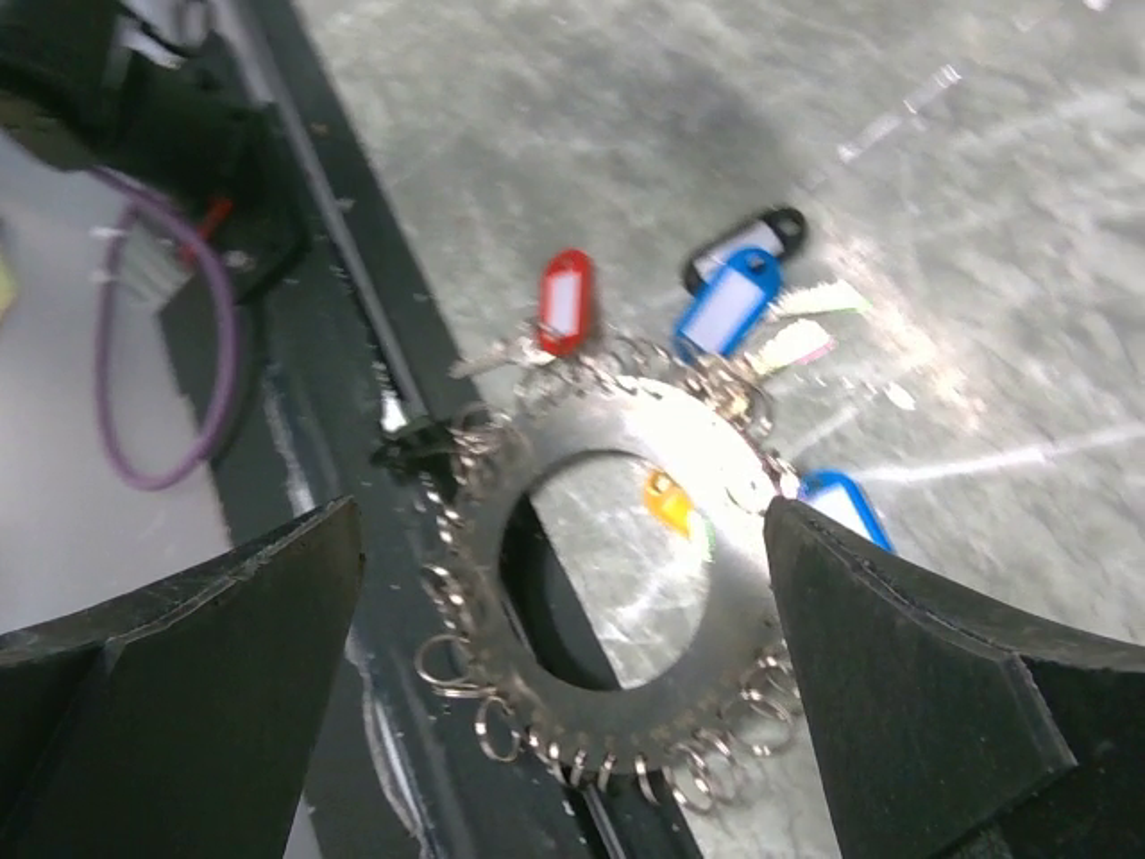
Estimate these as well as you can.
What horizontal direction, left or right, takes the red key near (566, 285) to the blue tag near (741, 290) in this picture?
right
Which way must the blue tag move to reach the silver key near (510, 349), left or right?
left
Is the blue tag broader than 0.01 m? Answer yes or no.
yes
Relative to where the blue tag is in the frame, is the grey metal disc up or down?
down
